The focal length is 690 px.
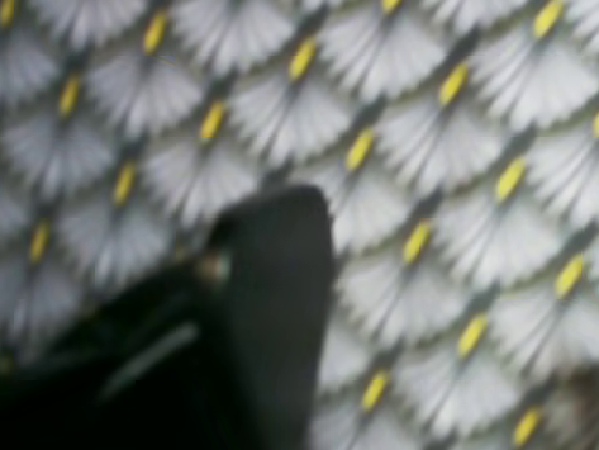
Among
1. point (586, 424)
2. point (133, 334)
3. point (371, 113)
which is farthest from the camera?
point (371, 113)

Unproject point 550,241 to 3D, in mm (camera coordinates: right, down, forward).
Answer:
(59, 4, 156)

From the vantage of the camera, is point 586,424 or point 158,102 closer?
point 586,424

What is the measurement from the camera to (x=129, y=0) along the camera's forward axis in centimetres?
19.7

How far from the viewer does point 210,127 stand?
7.42 inches

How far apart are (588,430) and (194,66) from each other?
0.133 m

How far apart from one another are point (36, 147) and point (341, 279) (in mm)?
87

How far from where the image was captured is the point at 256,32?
18.4cm

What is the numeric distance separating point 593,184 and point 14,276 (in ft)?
0.497

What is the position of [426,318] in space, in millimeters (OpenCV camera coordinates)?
(31, 23, 167)

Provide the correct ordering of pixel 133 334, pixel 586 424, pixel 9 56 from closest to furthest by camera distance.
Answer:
pixel 133 334 < pixel 586 424 < pixel 9 56

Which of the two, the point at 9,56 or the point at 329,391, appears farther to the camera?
the point at 9,56

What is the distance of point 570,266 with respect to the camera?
15.4cm

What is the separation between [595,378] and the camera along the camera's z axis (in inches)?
5.96

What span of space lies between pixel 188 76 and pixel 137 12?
0.021m

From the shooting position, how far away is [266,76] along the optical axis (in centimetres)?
18.3

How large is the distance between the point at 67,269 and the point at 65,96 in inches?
1.73

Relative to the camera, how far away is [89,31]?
0.659 feet

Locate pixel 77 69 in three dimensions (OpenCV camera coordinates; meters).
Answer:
(-0.053, -0.039, 0.202)

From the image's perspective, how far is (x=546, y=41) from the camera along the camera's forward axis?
0.512 ft

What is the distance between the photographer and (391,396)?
0.561ft

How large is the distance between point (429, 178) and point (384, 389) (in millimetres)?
54

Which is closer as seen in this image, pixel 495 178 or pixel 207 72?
pixel 495 178
